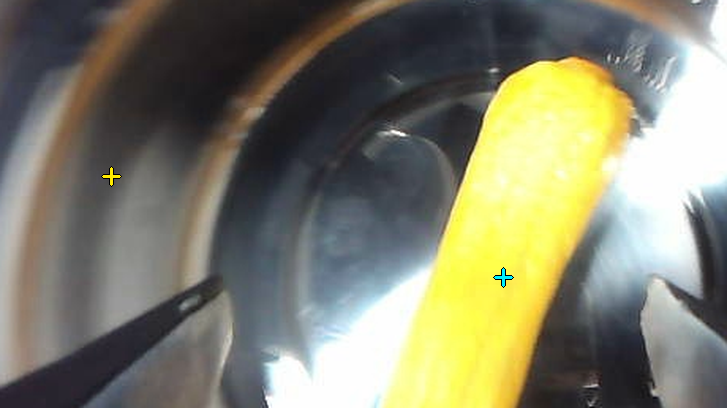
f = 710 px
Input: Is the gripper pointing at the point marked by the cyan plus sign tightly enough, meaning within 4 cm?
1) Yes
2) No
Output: 1
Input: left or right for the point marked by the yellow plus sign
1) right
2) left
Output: 2
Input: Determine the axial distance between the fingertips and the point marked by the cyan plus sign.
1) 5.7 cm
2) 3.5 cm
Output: 2
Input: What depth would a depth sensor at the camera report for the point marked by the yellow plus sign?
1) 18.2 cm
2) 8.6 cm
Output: 1
